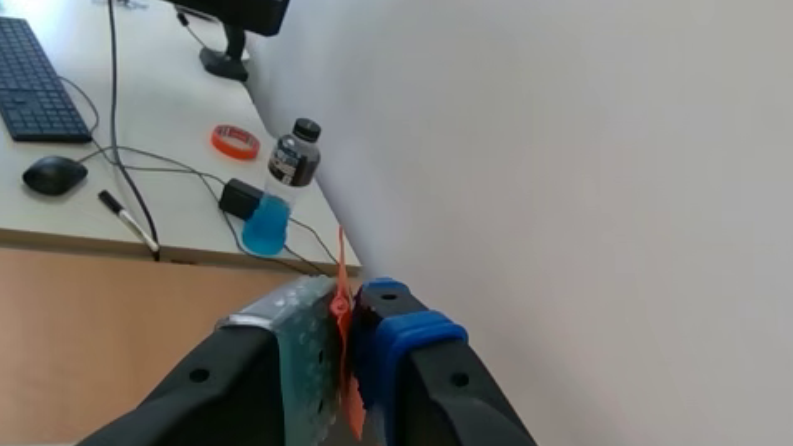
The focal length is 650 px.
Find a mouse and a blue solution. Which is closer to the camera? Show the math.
Mouse: at (54, 175), depth ≈ 89.6 cm
Blue solution: at (266, 228), depth ≈ 100.4 cm
Depths: 89.6 < 100.4
Closer: mouse
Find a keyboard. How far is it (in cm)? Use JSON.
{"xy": [39, 112], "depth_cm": 100.5}
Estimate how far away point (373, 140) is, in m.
1.14
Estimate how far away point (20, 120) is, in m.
0.97
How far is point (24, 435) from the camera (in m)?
0.64
